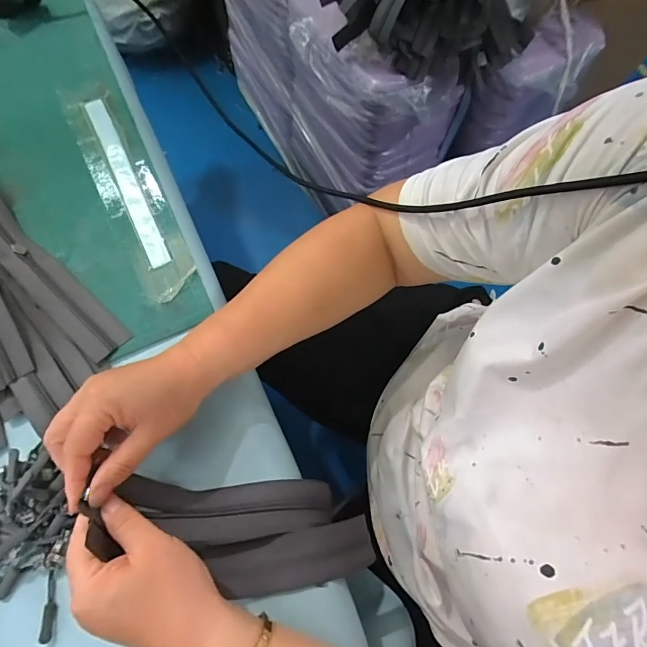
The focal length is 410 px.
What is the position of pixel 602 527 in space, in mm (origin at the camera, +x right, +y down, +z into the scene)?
(151, 110, 222)

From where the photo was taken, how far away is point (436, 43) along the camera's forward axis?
72.1 centimetres

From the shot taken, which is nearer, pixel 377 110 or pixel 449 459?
pixel 449 459

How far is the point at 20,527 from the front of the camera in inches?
12.36

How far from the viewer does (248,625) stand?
264mm

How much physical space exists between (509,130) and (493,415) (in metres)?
0.835

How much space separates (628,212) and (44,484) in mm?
430

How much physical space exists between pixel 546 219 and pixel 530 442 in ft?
0.464

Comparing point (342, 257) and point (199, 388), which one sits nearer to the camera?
point (199, 388)

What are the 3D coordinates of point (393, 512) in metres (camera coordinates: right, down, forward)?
(0.072, 0.195, 0.423)

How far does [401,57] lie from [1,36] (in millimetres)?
625

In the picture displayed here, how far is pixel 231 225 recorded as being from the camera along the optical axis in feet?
3.900

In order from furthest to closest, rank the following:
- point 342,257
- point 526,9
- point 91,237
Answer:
point 526,9
point 91,237
point 342,257

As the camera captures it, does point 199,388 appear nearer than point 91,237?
Yes

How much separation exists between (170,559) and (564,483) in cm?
25.3

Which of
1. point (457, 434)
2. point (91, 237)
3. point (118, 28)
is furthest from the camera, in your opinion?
point (118, 28)

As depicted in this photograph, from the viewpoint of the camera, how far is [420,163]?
0.986 metres

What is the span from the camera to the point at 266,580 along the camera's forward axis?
315 millimetres

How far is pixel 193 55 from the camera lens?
1.330 metres

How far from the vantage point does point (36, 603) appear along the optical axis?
311mm

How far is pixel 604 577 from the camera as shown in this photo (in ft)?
0.688

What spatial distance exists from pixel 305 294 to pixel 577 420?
222 mm

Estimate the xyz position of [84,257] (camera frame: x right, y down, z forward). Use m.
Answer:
(-0.229, -0.063, 0.391)
